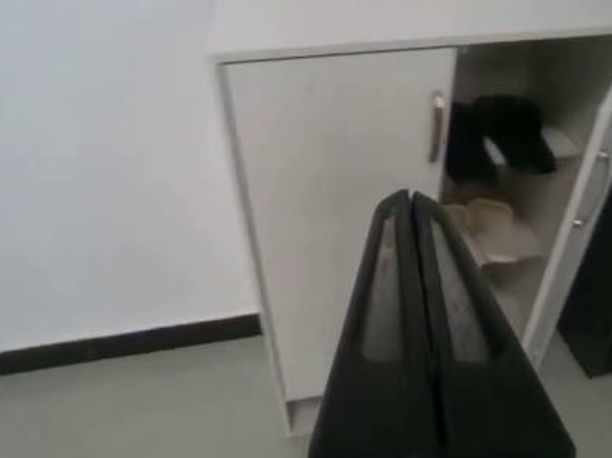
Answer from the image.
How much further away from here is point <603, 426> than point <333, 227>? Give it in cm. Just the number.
31.1
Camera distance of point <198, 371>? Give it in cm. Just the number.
119.7
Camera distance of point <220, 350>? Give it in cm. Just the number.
123.4
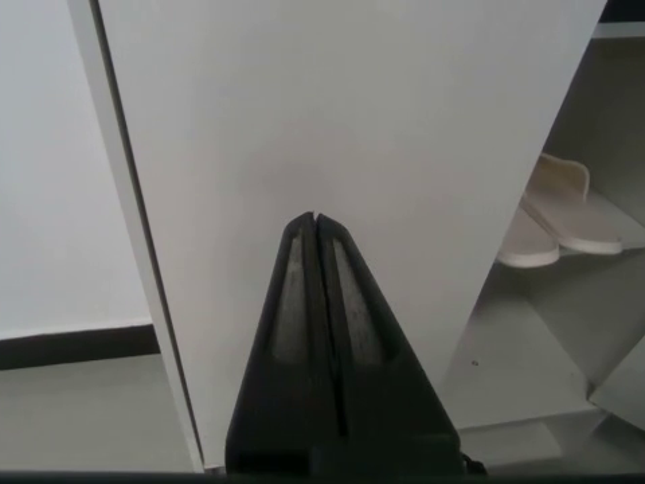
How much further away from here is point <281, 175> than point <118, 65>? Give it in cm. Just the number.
7.2
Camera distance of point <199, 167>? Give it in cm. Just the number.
28.0
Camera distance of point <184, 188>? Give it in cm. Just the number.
28.8
